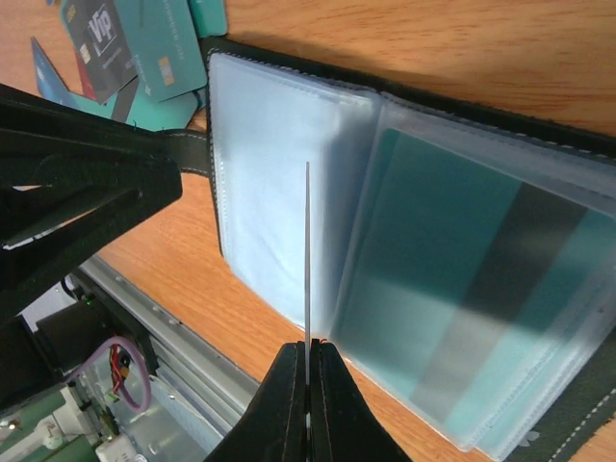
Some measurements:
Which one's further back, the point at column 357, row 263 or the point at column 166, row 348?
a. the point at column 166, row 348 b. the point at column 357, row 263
a. the point at column 166, row 348
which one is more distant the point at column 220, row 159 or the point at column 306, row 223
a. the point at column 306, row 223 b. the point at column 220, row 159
b. the point at column 220, row 159
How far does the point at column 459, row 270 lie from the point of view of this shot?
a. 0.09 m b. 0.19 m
a. 0.09 m
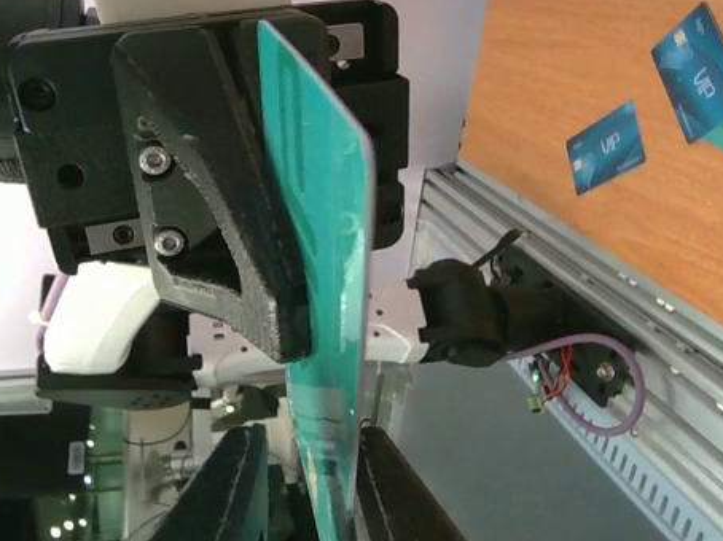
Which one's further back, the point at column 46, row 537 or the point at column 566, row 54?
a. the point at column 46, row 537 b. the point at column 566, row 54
a. the point at column 46, row 537
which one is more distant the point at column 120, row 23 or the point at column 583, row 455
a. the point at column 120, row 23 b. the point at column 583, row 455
b. the point at column 583, row 455
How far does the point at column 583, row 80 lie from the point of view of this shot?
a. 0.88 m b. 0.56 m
b. 0.56 m
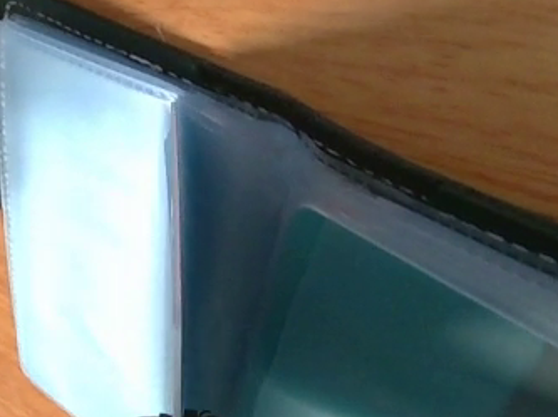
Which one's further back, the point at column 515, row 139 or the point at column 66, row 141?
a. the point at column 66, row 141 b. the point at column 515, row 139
a. the point at column 66, row 141
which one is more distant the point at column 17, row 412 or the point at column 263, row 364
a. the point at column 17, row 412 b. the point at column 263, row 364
a. the point at column 17, row 412
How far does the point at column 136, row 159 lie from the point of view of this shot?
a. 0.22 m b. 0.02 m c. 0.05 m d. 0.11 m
d. 0.11 m
